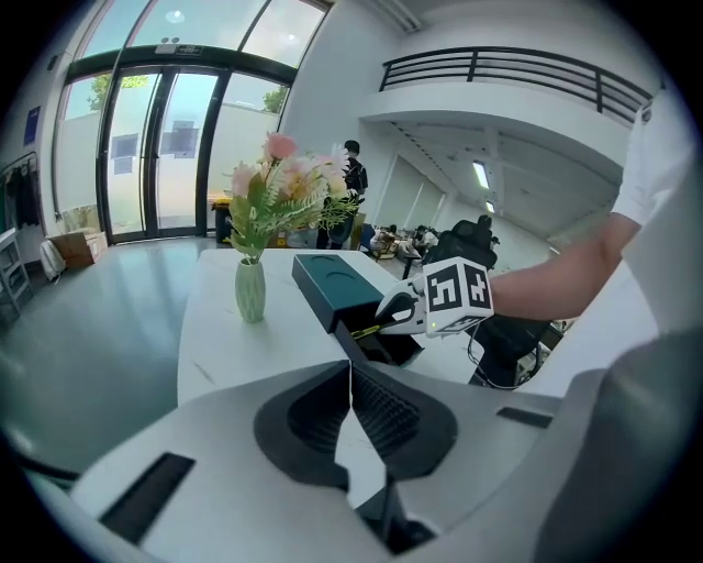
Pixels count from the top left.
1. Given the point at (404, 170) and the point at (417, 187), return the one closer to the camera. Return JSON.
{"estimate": "point at (404, 170)"}
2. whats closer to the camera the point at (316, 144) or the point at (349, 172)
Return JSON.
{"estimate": "point at (349, 172)"}
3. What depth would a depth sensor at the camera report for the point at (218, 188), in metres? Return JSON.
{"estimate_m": 1.86}
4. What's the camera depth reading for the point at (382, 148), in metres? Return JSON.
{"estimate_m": 2.79}
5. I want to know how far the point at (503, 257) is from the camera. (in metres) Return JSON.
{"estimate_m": 3.88}
